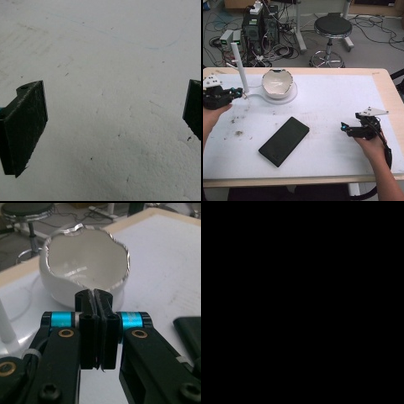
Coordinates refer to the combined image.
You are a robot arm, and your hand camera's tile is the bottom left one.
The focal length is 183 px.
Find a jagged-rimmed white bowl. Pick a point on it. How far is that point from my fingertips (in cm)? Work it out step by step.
Where the fingertips would meet: pixel (91, 315), depth ≈ 11.4 cm
Jagged-rimmed white bowl: pixel (85, 261), depth ≈ 32.1 cm
Forward = object depth - fingertip depth = 32.1 - 11.4 = 20.7 cm
Right of the fingertips ≈ 0.7 cm
Down from the fingertips ≈ -8.1 cm
Straight-line distance = √(forward² + right² + down²) = √(20.7² + 0.7² + (-8.1)²) = 22.2 cm
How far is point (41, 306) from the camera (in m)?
0.298
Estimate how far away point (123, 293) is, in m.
0.323
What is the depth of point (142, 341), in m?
0.070
